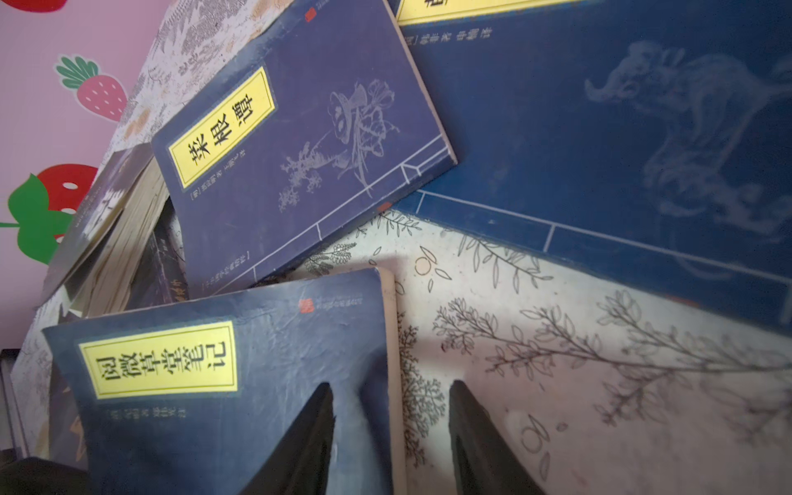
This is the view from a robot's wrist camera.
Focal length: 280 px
Q: Are both of these false from the camera's view: 'the navy book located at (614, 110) is left of the gripper' and 'the gripper is right of the navy book'?
A: yes
Q: Is the gripper's right side, from the camera's view, the side facing the navy book?
A: yes
